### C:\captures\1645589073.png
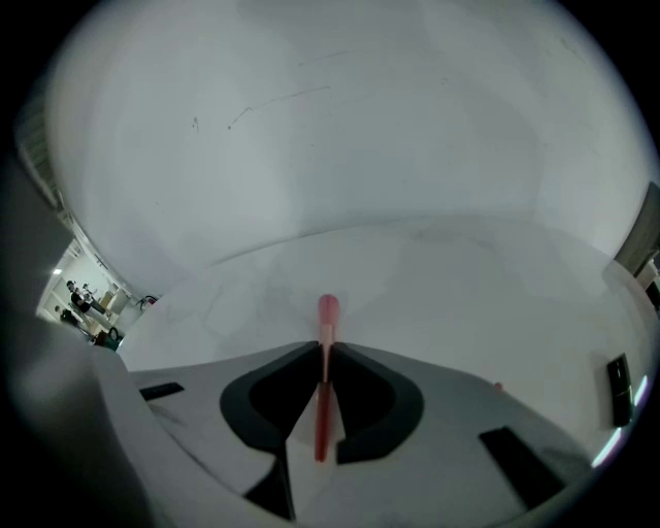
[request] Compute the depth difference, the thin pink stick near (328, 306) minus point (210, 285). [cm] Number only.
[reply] -5.9
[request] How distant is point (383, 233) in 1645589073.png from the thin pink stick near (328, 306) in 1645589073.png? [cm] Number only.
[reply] 11.3
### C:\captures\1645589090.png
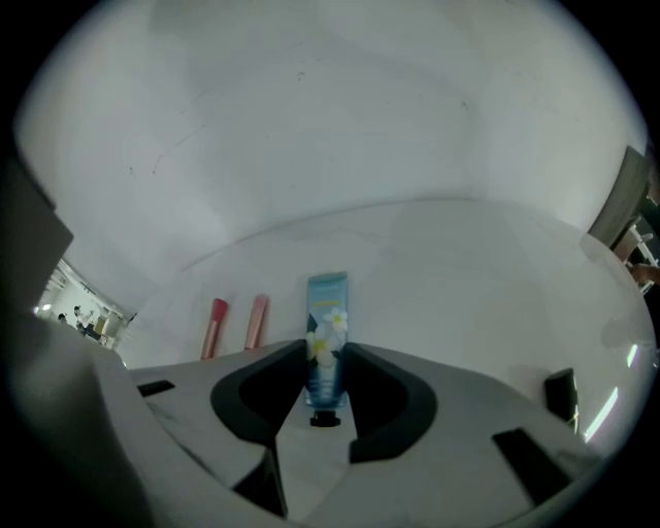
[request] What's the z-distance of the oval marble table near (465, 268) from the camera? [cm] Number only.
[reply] 11.8
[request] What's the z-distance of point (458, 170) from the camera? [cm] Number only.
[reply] 15.5
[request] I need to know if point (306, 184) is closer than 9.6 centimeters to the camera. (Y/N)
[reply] N
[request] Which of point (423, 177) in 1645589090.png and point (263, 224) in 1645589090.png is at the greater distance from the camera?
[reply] point (263, 224) in 1645589090.png
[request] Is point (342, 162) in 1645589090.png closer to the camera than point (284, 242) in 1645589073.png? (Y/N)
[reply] Y
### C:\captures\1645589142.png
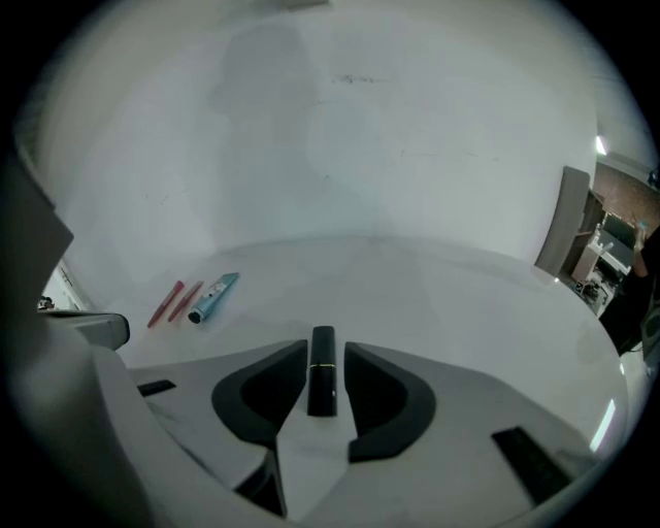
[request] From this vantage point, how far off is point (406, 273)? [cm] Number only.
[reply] 21.7
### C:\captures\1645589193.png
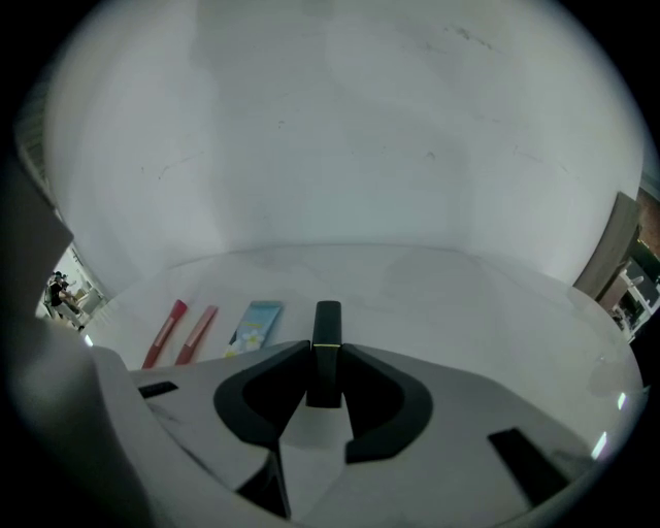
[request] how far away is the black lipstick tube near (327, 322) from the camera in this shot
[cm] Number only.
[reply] 11.0
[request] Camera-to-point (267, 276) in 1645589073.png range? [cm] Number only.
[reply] 17.1
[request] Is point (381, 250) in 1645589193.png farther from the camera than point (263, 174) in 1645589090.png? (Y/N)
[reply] Y
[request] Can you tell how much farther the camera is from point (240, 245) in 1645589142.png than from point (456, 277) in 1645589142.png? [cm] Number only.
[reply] 15.5
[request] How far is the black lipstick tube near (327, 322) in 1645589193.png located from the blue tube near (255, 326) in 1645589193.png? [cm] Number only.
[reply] 6.9
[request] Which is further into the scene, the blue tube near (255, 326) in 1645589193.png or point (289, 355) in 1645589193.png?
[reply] blue tube near (255, 326) in 1645589193.png
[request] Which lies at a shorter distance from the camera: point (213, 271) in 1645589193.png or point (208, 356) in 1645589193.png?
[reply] point (208, 356) in 1645589193.png
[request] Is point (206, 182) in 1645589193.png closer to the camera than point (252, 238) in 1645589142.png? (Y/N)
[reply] Y
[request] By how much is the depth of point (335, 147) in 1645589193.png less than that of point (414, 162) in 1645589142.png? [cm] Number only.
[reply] 9.3
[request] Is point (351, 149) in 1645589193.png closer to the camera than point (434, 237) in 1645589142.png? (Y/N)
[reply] Y
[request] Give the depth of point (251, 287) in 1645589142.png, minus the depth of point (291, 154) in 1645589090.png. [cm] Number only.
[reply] 7.1
